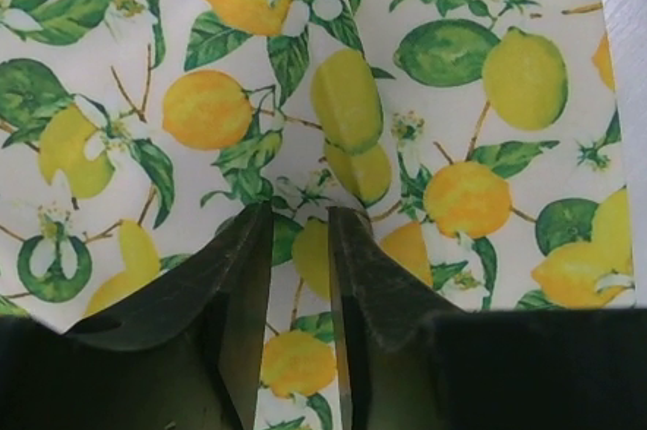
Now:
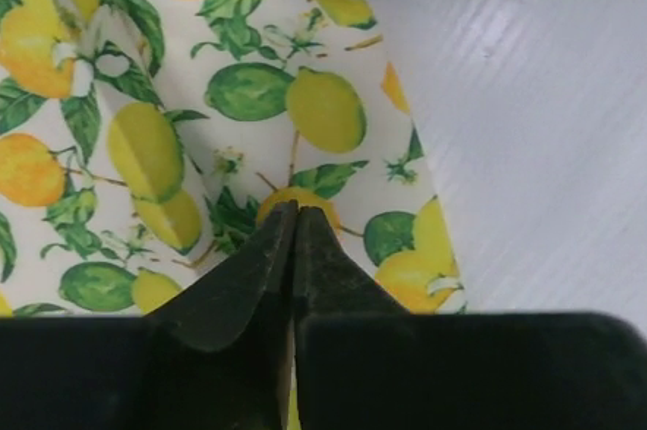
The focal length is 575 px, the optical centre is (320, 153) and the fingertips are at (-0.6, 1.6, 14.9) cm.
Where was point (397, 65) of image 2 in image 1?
[612, 37]
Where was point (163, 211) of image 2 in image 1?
[354, 162]
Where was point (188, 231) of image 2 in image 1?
[375, 185]
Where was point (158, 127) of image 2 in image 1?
[363, 77]
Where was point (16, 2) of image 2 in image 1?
out of view
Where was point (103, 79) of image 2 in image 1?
[317, 22]
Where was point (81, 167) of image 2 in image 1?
[274, 107]
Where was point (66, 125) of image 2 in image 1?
[269, 63]
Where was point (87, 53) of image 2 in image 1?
out of view
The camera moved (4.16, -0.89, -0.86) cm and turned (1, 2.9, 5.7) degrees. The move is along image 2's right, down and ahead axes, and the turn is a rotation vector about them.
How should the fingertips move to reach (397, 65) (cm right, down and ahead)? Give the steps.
In image 1: (612, 37)
Lens distortion: small
Corrected for the turn = (612, 37) rotated by (-1, -2.9, -5.7) degrees = (563, 24)
Disparity in x = 563 - 397 = 166 px
Pixels from centre = 563 - 320 = 243 px
Depth = (focal length * move right - pixels from centre * move ahead) / disparity = (575 * 4.16 - 243 * (-0.86)) / 166 = (2392 - (-208.98)) / 166 = 2600.98 / 166 = 15.7 cm
Right of the camera = (x - centre x) * depth / focal length = (397 - 320) * 15.7 / 575 = 2.1 cm
Down from the camera = (y - centre y) * depth / focal length = (65 - 153) * 15.7 / 575 = -2.4 cm
Offset = (right, down, depth) - fingertips = (2.1, -2.4, 15.7) - (-0.6, 1.6, 14.9) = (2.7, -4.0, 0.8) cm
Between the fingers? no
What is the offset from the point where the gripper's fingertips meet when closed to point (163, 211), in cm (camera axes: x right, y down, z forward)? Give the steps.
In image 1: (354, 162)
Lens distortion: small
Corrected for the turn = (354, 162) rotated by (-1, -2.9, -5.7) degrees = (326, 170)
Disparity in x = 326 - 163 = 163 px
Pixels from centre = 326 - 320 = 6 px
Depth = (focal length * move right - pixels from centre * move ahead) / disparity = (575 * 4.16 - 6 * (-0.86)) / 163 = (2392 - (-5.16)) / 163 = 2397.16 / 163 = 14.7 cm
Right of the camera = (x - centre x) * depth / focal length = (163 - 320) * 14.7 / 575 = -4.0 cm
Down from the camera = (y - centre y) * depth / focal length = (211 - 153) * 14.7 / 575 = 1.5 cm
Offset = (right, down, depth) - fingertips = (-4.0, 1.5, 14.7) - (-0.6, 1.6, 14.9) = (-3.4, -0.1, -0.2) cm
Between the fingers? maybe
